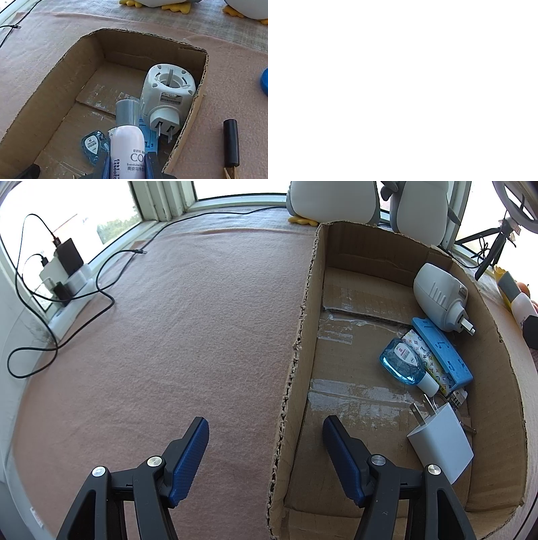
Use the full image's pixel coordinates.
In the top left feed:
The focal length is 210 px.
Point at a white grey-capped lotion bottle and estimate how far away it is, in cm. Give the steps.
Position in the image: (127, 174)
Opposite edges: (110, 159), (143, 160)
Apparent size = √((143 - 110)² + (160 - 159)²) = 33 px
Real size ≈ 1.8 cm
Distance = focal length × real size / apparent size = 210 × 1.8 / 33 = 11.5 cm
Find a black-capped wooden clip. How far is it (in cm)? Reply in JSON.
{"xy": [232, 153], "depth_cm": 19.0}
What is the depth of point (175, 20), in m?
0.346
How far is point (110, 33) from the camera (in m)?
0.265
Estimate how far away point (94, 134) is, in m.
0.232
